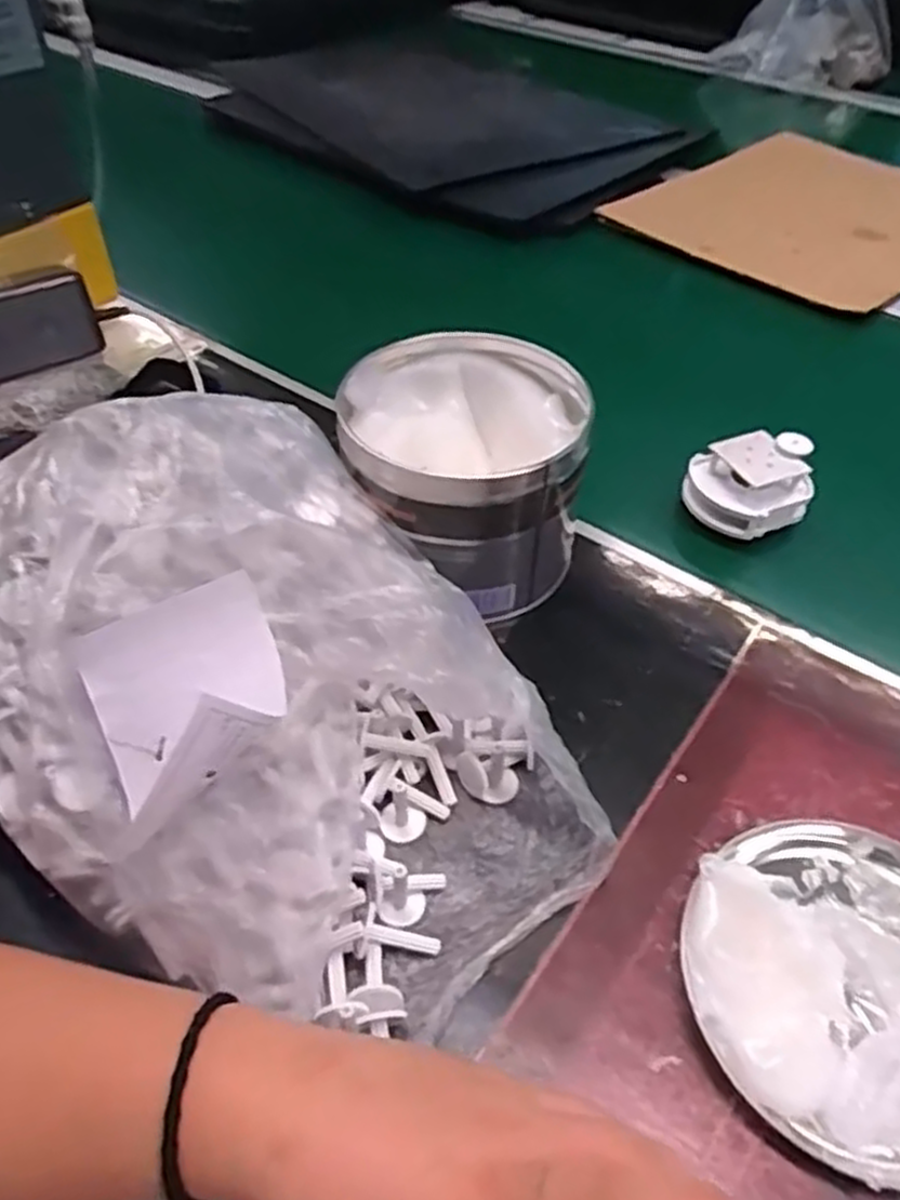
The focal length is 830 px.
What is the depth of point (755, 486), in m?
0.469
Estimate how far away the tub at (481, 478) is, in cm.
45.2
